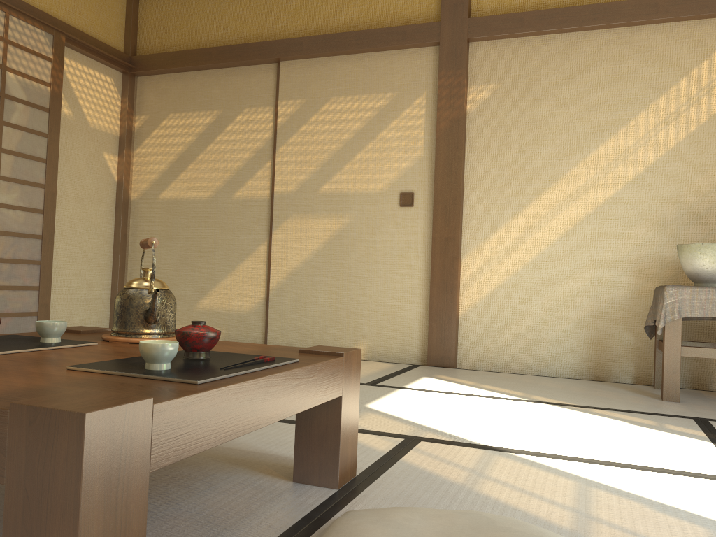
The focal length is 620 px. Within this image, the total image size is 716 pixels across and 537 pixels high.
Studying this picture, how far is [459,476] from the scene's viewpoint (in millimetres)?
1742

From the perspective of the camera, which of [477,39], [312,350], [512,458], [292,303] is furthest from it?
[292,303]

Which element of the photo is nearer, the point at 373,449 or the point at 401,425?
the point at 373,449

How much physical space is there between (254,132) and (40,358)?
3755 millimetres

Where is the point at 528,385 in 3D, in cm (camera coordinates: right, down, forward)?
(96, 66, 349)

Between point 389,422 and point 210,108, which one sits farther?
point 210,108

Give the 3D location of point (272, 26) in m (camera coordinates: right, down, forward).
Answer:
(-0.66, -1.88, 4.81)

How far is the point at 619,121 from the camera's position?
12.8ft

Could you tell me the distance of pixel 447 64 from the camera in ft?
13.9

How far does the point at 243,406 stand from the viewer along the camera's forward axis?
44.8 inches

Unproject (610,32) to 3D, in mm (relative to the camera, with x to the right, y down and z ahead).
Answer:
(1600, -1498, 3935)

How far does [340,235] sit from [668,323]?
2261 millimetres

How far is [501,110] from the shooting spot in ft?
13.6

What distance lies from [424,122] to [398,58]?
518 millimetres

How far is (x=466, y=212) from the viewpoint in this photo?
4.22m

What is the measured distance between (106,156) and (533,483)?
4482mm

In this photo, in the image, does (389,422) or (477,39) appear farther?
(477,39)

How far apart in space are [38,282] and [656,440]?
3.98m

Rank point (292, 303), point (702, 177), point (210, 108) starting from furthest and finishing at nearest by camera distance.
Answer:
point (210, 108) → point (292, 303) → point (702, 177)

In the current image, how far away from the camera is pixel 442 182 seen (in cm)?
421

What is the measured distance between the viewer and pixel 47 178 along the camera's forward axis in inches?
174

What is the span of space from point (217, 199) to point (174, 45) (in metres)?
1.36

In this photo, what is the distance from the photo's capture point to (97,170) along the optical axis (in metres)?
4.99
